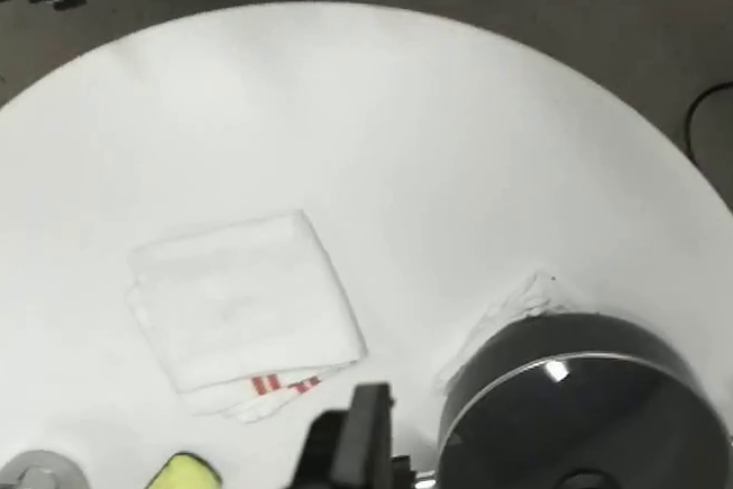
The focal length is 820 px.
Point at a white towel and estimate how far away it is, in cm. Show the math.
Position in the image: (239, 307)
Endpoints: (156, 354), (332, 270)
Size in pixels = √((332 - 156)² + (354 - 270)²) = 195 px
True size ≈ 18.6 cm
Distance = focal length · true size / size in pixels = 820 · 18.6 / 195 = 78.2 cm
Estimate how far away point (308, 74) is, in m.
0.666
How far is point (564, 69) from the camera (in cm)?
66.5
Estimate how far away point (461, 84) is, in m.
0.669
